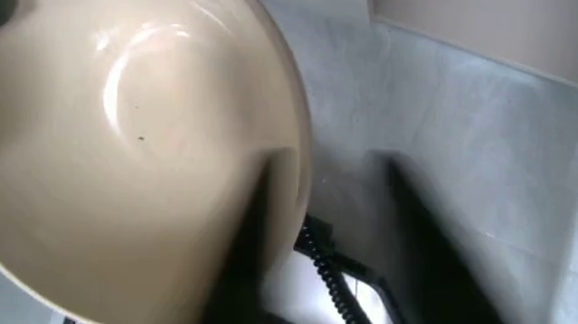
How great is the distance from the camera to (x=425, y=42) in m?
0.626

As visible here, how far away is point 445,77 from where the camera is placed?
2.031ft

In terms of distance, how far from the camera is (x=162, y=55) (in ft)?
0.522

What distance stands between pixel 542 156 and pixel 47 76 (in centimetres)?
64.1

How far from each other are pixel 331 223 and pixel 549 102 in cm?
38.8

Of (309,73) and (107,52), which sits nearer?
(107,52)

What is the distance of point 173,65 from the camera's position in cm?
16.0

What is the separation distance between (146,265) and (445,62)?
23.07 inches

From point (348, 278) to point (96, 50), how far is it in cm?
40.7

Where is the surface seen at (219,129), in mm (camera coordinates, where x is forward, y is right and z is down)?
(162, -28, -13)

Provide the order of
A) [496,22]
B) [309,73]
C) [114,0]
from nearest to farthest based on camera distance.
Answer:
1. [114,0]
2. [496,22]
3. [309,73]

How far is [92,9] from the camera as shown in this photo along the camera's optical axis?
0.474ft

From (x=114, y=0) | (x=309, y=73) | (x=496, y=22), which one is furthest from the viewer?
(x=309, y=73)

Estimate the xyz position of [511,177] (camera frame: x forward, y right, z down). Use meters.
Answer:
(0.598, 0.343, 0.024)

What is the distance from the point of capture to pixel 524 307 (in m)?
0.607

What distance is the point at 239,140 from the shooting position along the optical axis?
159 millimetres

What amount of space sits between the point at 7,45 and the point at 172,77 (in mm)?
55

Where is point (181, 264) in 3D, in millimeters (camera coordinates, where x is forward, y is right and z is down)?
(156, -42, 40)

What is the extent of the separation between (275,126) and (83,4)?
8.0cm

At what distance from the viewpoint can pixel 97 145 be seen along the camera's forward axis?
165 millimetres

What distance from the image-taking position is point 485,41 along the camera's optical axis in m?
0.491

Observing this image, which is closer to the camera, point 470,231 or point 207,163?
point 207,163

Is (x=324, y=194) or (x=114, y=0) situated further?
(x=324, y=194)
